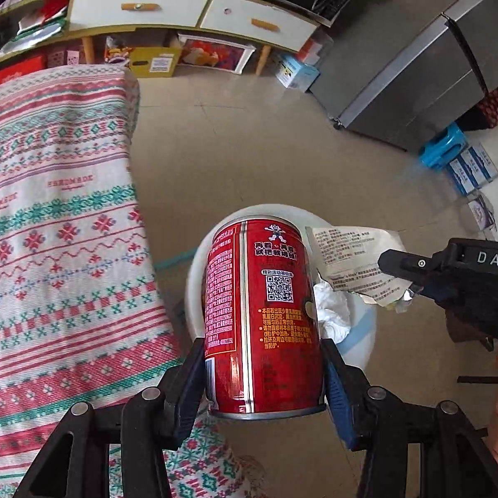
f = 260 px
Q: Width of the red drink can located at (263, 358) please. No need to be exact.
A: Approximately 4 centimeters
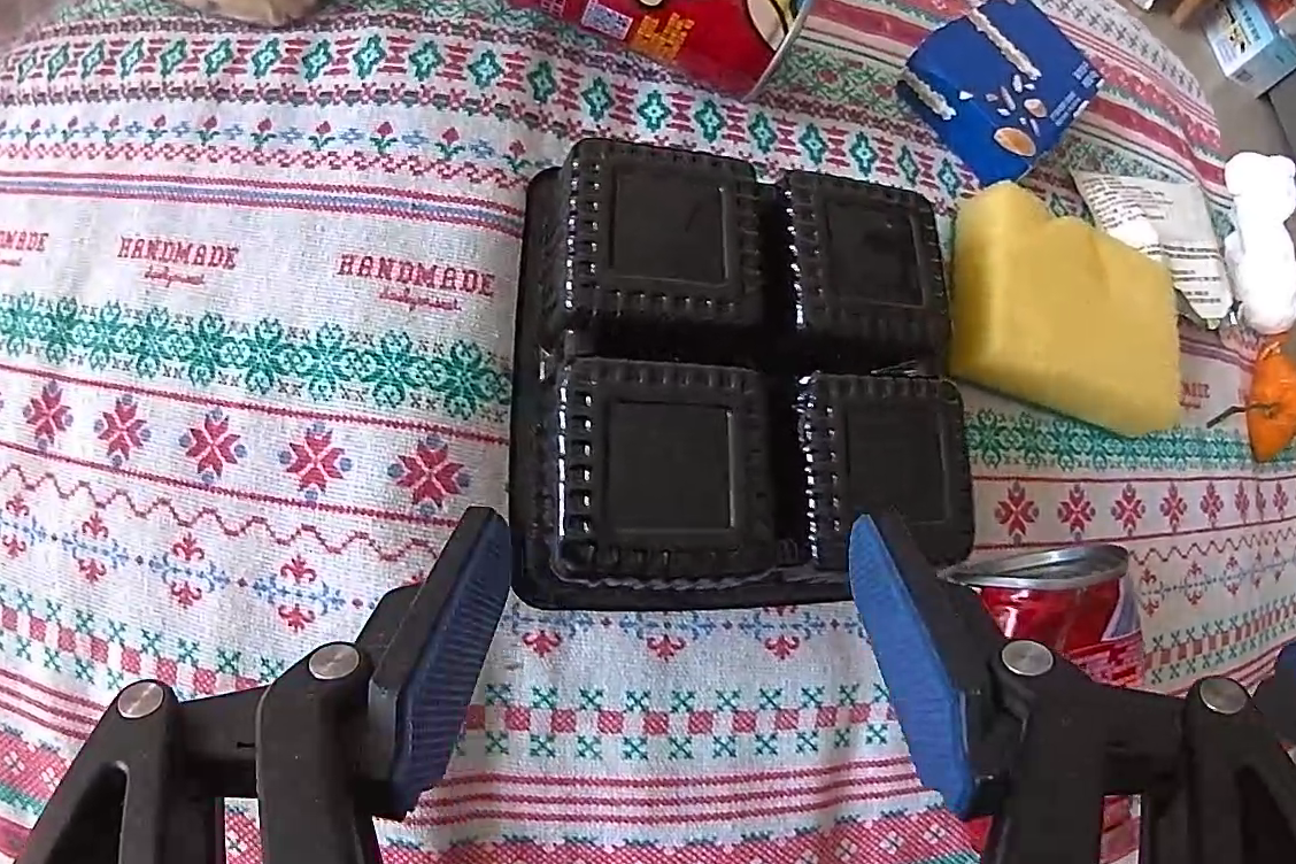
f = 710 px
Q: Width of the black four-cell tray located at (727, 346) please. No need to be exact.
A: Approximately 11 centimeters
